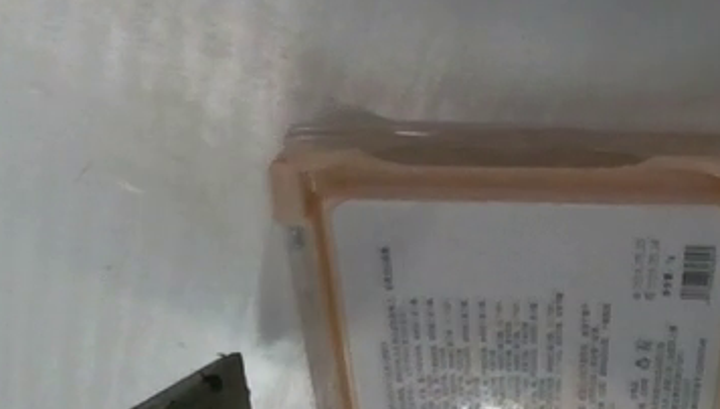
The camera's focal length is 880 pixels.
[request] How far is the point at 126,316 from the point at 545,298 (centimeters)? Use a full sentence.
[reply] The point at 545,298 lies at a distance from the point at 126,316 of about 7.5 cm.
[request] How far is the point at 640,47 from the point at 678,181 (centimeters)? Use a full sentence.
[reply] The point at 678,181 lies at a distance from the point at 640,47 of about 2.0 cm.
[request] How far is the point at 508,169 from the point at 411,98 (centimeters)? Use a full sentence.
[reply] The point at 411,98 lies at a distance from the point at 508,169 of about 1.7 cm.
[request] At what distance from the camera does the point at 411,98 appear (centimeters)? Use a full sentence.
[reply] The camera sees the point at 411,98 at a depth of 12.9 cm.
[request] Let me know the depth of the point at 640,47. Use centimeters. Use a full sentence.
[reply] In this image, the depth of the point at 640,47 is roughly 11.8 cm.
